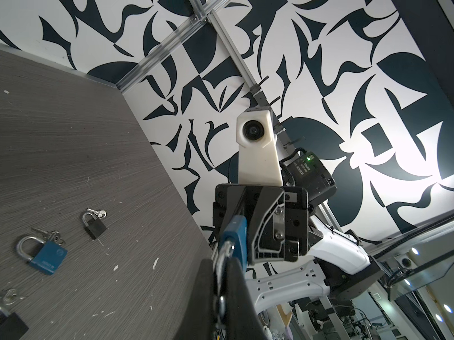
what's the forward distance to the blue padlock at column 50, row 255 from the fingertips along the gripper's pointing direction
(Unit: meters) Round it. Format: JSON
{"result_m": 0.14}
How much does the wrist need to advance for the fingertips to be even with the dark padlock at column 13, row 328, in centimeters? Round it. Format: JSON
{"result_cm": 6}
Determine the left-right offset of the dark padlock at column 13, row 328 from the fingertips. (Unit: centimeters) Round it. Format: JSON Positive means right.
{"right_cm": -24}
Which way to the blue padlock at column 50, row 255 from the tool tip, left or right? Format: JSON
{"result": "left"}
